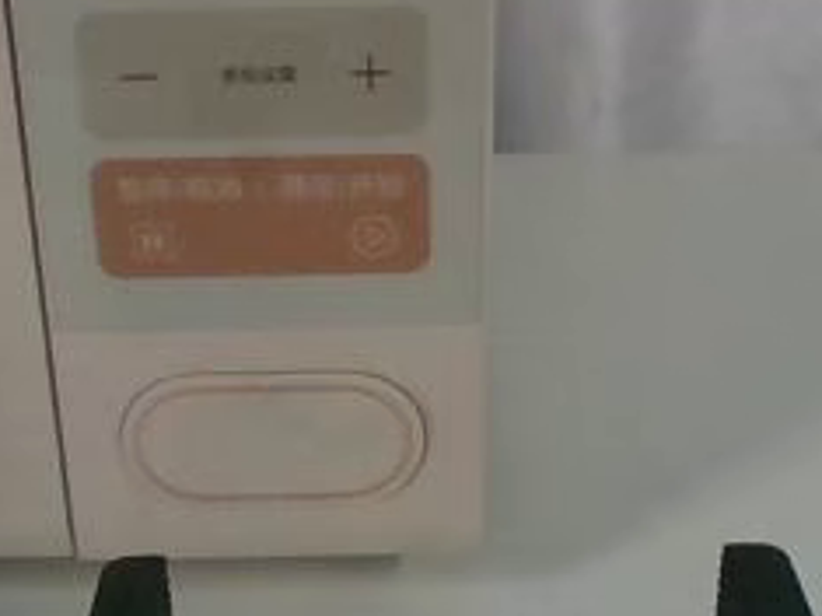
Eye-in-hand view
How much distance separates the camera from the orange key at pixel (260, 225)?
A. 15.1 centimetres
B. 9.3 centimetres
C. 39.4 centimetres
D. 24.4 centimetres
D
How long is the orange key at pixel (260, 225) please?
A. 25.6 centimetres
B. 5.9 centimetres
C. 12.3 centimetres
B
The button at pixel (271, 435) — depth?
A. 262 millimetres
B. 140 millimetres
A
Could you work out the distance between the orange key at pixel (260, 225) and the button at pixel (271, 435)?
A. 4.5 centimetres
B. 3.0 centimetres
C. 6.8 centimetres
A
